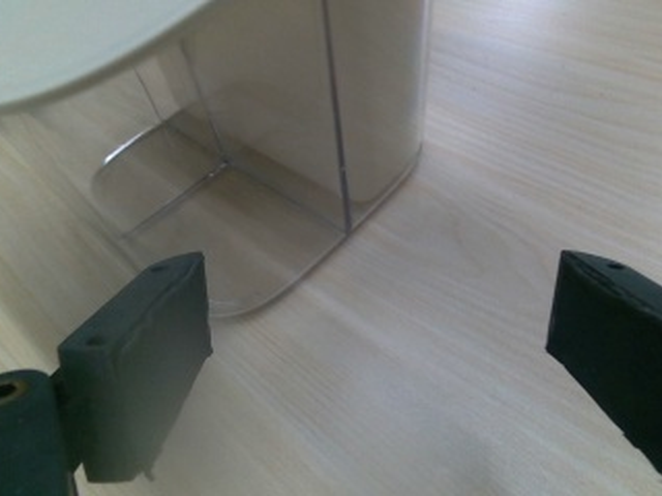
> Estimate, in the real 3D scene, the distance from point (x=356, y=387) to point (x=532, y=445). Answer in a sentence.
A string stretched from point (x=356, y=387) to point (x=532, y=445) would measure 60 mm.
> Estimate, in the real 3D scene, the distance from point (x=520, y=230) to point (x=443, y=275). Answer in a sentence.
A string stretched from point (x=520, y=230) to point (x=443, y=275) would measure 42 mm.
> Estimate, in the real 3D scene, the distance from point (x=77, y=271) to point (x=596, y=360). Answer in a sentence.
A string stretched from point (x=77, y=271) to point (x=596, y=360) would measure 213 mm.
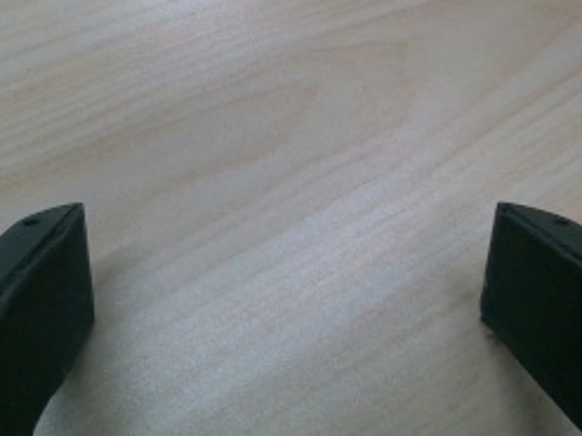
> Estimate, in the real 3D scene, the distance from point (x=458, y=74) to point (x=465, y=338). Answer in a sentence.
A string stretched from point (x=458, y=74) to point (x=465, y=338) would measure 90 mm.
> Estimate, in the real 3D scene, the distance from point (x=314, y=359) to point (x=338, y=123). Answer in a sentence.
A string stretched from point (x=314, y=359) to point (x=338, y=123) would measure 74 mm.
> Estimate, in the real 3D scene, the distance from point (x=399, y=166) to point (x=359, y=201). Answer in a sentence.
A string stretched from point (x=399, y=166) to point (x=359, y=201) would measure 18 mm.
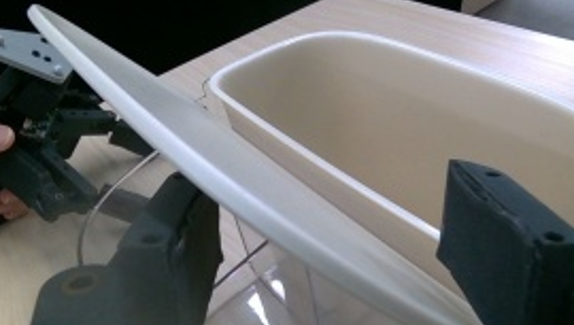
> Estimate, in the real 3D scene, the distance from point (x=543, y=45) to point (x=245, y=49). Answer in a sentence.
A string stretched from point (x=543, y=45) to point (x=245, y=49) would measure 322 mm.
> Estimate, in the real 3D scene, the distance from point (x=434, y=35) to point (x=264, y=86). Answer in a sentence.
A string stretched from point (x=434, y=35) to point (x=264, y=86) would measure 349 mm.
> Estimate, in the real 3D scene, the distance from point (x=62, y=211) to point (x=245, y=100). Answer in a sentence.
A string stretched from point (x=62, y=211) to point (x=245, y=100) would measure 165 mm.
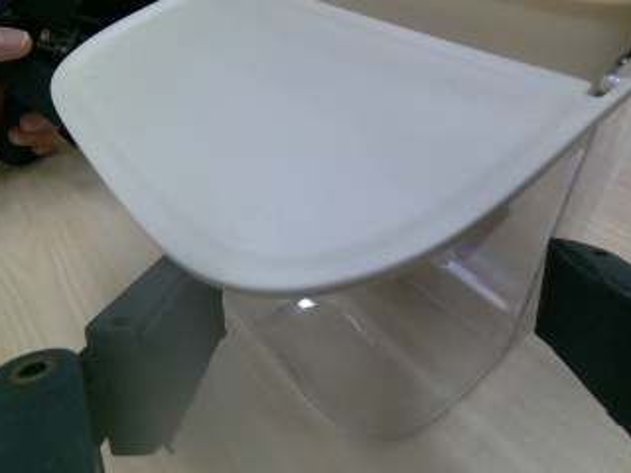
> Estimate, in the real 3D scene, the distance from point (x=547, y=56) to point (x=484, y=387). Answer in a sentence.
A string stretched from point (x=547, y=56) to point (x=484, y=387) would measure 128 mm.
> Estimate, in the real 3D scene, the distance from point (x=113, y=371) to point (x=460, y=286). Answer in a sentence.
A string stretched from point (x=113, y=371) to point (x=460, y=286) would measure 169 mm.
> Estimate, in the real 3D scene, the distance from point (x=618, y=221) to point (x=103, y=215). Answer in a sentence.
A string stretched from point (x=618, y=221) to point (x=103, y=215) would measure 309 mm.
